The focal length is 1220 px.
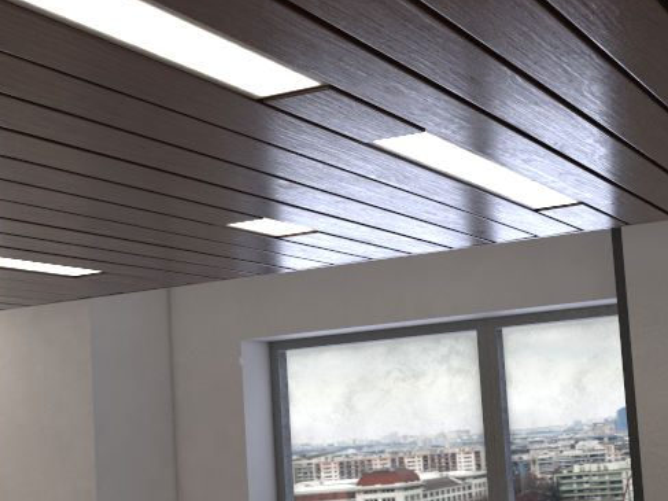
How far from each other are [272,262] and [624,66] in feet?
10.5

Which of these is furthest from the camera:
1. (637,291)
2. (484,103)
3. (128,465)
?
(128,465)

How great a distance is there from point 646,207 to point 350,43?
8.60 ft

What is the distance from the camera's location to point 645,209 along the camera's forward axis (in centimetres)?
505

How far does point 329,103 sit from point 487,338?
17.1 feet

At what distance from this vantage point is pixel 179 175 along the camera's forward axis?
4.01 meters

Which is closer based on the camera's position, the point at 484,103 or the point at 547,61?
the point at 547,61

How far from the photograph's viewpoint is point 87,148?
3.59m

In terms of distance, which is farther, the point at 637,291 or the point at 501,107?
the point at 637,291

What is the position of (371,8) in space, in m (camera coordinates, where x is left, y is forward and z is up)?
(-0.08, 2.54, 0.50)

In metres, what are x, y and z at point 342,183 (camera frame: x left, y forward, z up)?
(-0.03, 4.24, 0.23)

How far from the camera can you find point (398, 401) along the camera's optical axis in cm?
858

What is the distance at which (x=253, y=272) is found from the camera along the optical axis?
6295 mm

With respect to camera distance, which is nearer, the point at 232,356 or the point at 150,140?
the point at 150,140

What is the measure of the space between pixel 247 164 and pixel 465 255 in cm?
427

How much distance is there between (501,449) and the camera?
8.10 meters

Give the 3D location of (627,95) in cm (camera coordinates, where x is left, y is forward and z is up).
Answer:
(-80, 328, 42)

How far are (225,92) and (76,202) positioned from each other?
140 cm

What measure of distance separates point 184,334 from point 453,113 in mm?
5904

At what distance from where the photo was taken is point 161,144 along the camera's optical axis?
11.8 ft

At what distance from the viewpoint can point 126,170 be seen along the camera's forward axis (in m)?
3.89

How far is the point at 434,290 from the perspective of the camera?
8.07 m

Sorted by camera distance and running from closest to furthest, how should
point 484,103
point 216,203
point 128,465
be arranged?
point 484,103, point 216,203, point 128,465
